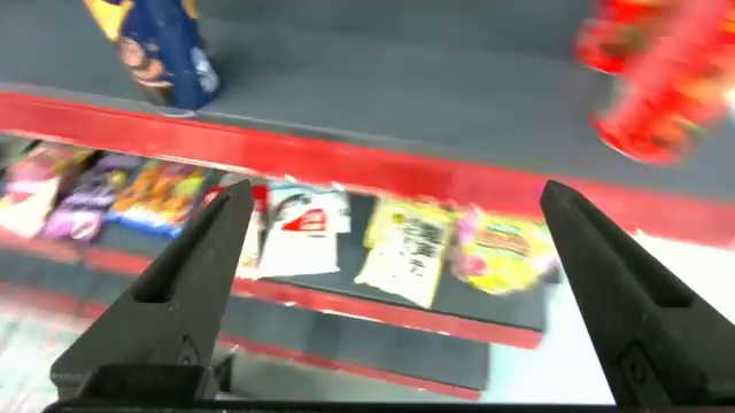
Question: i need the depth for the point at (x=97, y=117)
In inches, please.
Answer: Close to 13.0 in.

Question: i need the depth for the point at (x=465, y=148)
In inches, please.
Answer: Close to 11.8 in.

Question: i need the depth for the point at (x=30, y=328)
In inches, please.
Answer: Close to 43.4 in.

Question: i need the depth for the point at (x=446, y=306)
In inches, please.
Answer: Close to 25.9 in.

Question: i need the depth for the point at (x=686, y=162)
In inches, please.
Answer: Close to 11.7 in.

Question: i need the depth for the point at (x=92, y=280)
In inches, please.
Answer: Close to 43.5 in.

